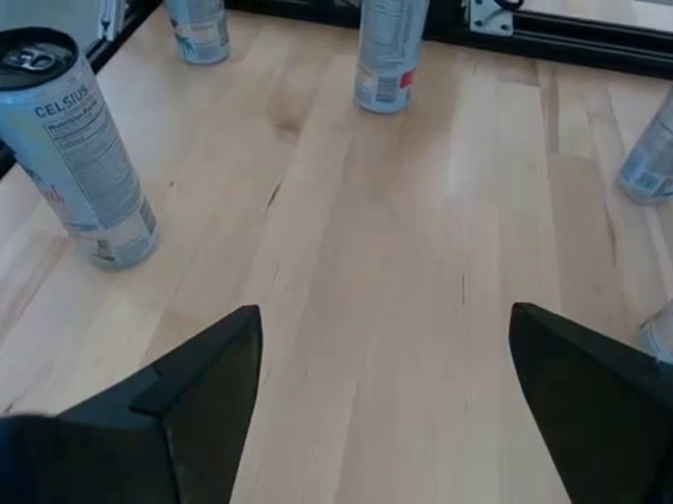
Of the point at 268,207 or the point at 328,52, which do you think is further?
the point at 328,52

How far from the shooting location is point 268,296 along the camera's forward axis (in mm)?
334

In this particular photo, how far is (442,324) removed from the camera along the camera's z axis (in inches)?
12.85

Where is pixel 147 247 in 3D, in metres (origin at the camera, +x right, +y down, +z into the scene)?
(-0.141, -0.004, 0.339)

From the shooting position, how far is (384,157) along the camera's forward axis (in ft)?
1.391

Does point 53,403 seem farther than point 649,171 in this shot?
No

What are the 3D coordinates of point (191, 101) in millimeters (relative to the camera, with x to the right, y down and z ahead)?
(-147, -153, 460)

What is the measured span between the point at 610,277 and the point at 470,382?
15.3 centimetres

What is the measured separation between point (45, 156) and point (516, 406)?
0.320 meters

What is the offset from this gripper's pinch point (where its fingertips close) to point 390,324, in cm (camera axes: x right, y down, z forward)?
(2.8, 3.3, 21.6)

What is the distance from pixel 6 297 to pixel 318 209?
0.240 metres

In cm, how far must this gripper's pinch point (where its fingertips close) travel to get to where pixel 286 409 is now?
20.0

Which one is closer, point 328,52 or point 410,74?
point 410,74

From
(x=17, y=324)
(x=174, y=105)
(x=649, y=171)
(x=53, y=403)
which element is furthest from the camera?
(x=174, y=105)

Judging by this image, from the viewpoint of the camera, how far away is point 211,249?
35.5cm

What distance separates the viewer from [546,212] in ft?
1.289

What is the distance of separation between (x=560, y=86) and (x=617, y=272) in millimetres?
251

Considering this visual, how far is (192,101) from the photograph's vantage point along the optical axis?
0.460 m

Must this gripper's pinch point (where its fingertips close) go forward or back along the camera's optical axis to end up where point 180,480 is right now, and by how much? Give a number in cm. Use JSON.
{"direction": "back", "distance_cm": 4.4}

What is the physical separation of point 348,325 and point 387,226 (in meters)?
0.097

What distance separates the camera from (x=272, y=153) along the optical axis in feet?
1.379

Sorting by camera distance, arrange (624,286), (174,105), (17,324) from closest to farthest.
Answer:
(17,324) < (624,286) < (174,105)

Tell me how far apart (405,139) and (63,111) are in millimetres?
296

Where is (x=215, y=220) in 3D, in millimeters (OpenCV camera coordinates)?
(-99, -26, 372)

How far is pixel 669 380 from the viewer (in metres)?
0.067

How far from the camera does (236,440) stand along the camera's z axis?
0.087m

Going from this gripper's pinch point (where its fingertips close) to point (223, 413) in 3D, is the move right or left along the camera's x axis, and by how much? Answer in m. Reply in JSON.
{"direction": "left", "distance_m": 0.031}
